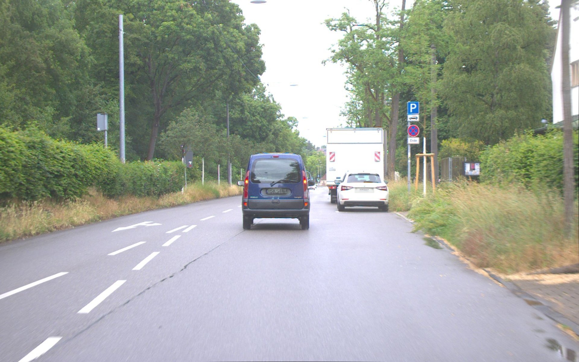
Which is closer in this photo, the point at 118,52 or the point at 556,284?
the point at 556,284

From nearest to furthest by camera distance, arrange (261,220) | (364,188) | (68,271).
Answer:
(68,271), (261,220), (364,188)

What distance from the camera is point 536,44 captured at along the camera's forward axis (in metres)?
59.1

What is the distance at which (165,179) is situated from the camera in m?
44.0

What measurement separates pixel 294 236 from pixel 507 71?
38.4 meters

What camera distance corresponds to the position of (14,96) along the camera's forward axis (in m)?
40.9

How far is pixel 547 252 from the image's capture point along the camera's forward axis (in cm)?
1365

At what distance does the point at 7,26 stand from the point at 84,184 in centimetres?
2003

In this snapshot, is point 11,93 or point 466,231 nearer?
point 466,231

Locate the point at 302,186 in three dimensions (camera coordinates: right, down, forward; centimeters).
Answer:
(34, 21, 2384)

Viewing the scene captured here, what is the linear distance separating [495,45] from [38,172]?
126ft

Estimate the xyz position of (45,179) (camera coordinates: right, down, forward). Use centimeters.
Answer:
(-614, 5, 2621)

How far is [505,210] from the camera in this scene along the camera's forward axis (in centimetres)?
1794

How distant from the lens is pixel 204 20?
241 feet

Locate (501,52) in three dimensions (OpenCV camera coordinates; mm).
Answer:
(12108, -7069, 58649)

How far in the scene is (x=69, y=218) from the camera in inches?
1075

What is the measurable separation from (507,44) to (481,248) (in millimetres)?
43721

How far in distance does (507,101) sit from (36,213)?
129 feet

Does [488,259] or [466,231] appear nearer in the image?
[488,259]

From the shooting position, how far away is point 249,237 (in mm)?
21805

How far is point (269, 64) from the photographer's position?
260 ft

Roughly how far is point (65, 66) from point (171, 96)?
22.9 metres

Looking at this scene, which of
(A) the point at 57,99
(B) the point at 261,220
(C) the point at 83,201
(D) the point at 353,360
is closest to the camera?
(D) the point at 353,360
